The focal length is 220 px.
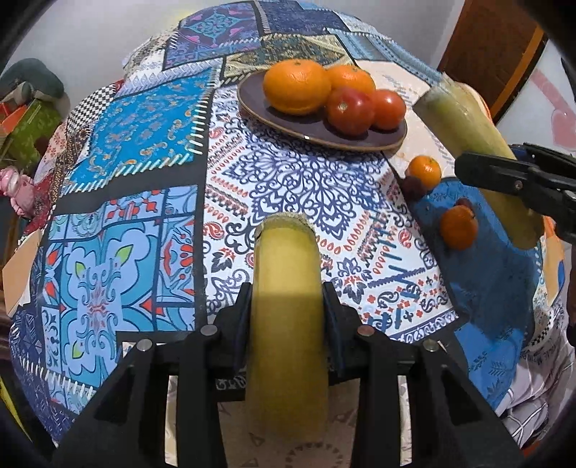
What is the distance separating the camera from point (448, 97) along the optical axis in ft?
0.256

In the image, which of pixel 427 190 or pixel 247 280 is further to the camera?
pixel 427 190

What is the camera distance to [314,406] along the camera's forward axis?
2.64 inches

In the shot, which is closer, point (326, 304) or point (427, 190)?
point (326, 304)

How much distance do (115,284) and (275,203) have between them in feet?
0.439

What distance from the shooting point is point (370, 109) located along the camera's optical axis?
0.573ft

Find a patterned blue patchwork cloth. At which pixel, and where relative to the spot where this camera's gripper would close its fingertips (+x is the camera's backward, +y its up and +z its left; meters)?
(143, 144), offset (-0.055, 0.129, 0.155)

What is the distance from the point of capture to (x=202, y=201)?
0.158m

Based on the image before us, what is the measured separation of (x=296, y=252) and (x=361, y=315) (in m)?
0.056

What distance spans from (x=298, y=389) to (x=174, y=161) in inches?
7.82

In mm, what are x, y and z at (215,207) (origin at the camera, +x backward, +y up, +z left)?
(-155, 18, 53)

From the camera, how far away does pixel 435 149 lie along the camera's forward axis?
21.5 cm

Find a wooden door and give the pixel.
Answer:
(493, 46)

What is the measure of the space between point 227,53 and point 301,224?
1.326 feet

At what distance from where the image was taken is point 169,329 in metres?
0.109

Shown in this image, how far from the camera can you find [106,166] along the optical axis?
0.572ft

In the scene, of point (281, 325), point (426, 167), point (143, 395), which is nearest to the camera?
point (143, 395)

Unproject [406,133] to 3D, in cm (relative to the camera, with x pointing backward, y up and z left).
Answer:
(-19.9, 10.8, -12.8)

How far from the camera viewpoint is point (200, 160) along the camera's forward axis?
179mm
